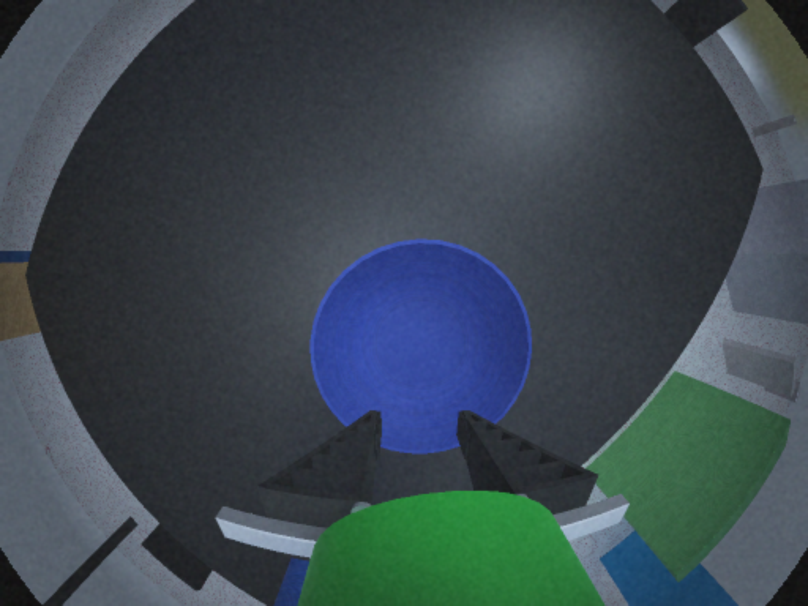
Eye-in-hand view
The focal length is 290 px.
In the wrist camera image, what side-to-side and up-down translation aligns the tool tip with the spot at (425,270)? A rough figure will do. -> 1 centimeter right; 7 centimeters up
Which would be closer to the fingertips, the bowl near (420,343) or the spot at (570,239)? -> the bowl near (420,343)
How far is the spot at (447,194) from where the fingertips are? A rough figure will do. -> 20 centimeters
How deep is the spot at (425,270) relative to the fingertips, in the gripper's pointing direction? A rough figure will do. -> 12 centimeters
